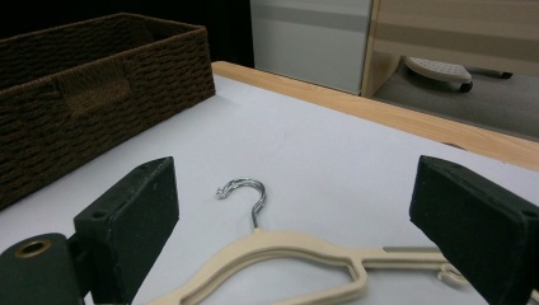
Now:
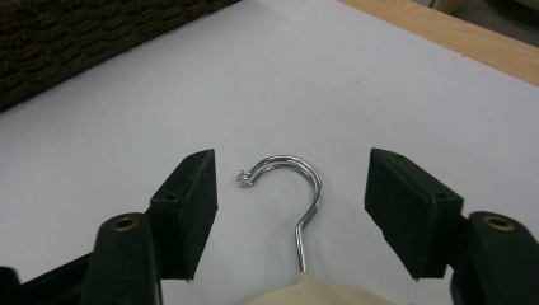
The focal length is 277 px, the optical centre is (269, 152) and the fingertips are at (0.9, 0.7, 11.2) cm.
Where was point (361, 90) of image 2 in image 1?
[288, 140]
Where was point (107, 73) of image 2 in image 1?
[124, 149]
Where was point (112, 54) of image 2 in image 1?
[127, 137]
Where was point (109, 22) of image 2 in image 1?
[128, 118]
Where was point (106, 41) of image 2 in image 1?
[124, 130]
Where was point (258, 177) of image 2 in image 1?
[229, 192]
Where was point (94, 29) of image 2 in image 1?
[118, 124]
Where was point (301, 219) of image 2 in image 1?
[255, 208]
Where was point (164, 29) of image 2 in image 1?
[161, 119]
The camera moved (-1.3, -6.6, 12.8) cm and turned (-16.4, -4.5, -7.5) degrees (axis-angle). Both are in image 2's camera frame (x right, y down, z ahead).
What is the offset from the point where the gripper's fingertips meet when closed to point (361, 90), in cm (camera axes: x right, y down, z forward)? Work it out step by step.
Same point in image 1: (288, 140)
Lens distortion: small
Corrected for the turn = (288, 140) rotated by (16.4, 4.5, 7.5) degrees = (319, 61)
Shift in x = 319 - 361 = -42 px
Pixels from centre = 319 - 269 = 50 px
Depth = (focal length * move right - pixels from centre * move ahead) / shift = (277 * (-1.3) - 50 * 12.8) / (-42) = (-360.1 - 640) / (-42) = -1000.1 / (-42) = 23.8 cm
Right of the camera = (x - centre x) * depth / focal length = (361 - 269) * 23.8 / 277 = 7.9 cm
Down from the camera = (y - centre y) * depth / focal length = (90 - 152) * 23.8 / 277 = -5.3 cm
Offset = (right, down, depth) - fingertips = (7.9, -5.3, 23.8) - (0.9, 0.7, 11.2) = (7.0, -6.0, 12.6) cm
Would closing now pinch that exact spot? no
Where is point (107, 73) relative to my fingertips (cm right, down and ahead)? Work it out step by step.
Same point in image 1: (124, 149)
Lens distortion: small
Corrected for the turn = (124, 149) rotated by (16.4, 4.5, 7.5) degrees = (151, 51)
Shift in x = 151 - 107 = 44 px
Pixels from centre = 151 - 269 = -118 px
Depth = (focal length * move right - pixels from centre * move ahead) / shift = (277 * (-1.3) - (-118) * 12.8) / 44 = (-360.1 - (-1510.4)) / 44 = 1150.3 / 44 = 26.1 cm
Right of the camera = (x - centre x) * depth / focal length = (107 - 269) * 26.1 / 277 = -15.3 cm
Down from the camera = (y - centre y) * depth / focal length = (73 - 152) * 26.1 / 277 = -7.4 cm
Offset = (right, down, depth) - fingertips = (-15.3, -7.4, 26.1) - (0.9, 0.7, 11.2) = (-16.2, -8.1, 14.9) cm
Would closing now pinch that exact spot? no
